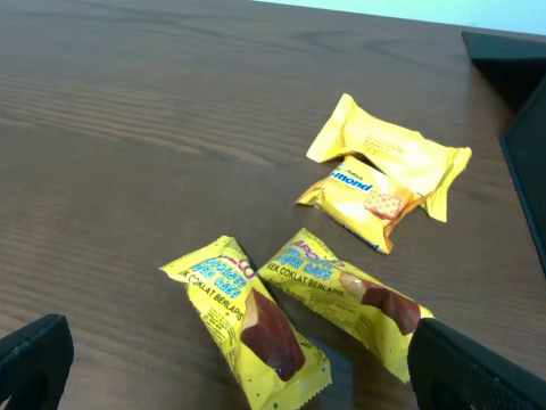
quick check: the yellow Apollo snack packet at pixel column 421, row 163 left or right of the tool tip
right
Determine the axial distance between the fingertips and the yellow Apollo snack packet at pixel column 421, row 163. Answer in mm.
194
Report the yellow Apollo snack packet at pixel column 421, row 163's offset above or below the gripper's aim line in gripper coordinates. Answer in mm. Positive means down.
22
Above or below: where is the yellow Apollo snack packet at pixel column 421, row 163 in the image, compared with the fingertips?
above
